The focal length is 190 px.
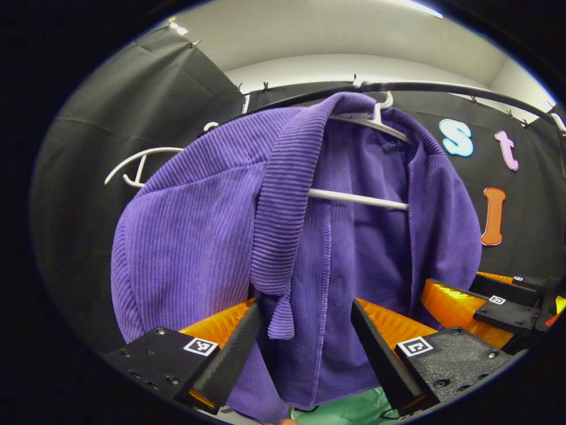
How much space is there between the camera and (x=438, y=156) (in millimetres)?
134

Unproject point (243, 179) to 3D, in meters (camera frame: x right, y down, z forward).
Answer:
(-0.027, -0.026, 0.125)

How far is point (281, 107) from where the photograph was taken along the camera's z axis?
0.258 metres

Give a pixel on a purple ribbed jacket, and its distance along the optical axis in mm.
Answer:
(197, 236), 121 mm

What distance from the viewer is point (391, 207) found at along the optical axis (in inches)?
6.29

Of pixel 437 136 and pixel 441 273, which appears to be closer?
pixel 441 273

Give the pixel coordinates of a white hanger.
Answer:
(358, 199)

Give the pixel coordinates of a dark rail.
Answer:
(464, 90)

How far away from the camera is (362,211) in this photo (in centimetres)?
17.3

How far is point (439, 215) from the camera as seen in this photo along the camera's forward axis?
14.1cm

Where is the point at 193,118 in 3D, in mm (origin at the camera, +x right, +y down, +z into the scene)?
(-383, -431, 619)

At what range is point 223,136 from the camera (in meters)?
0.132

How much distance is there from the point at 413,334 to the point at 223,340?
0.102 meters

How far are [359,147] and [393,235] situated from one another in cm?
11.2

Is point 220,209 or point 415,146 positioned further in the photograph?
point 415,146

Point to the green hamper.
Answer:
(345, 411)

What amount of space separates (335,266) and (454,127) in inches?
40.34

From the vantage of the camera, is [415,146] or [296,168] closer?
[296,168]

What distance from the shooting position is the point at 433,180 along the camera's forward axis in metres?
0.142

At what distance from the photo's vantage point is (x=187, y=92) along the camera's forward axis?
53.6 centimetres

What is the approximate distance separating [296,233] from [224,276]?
57 mm
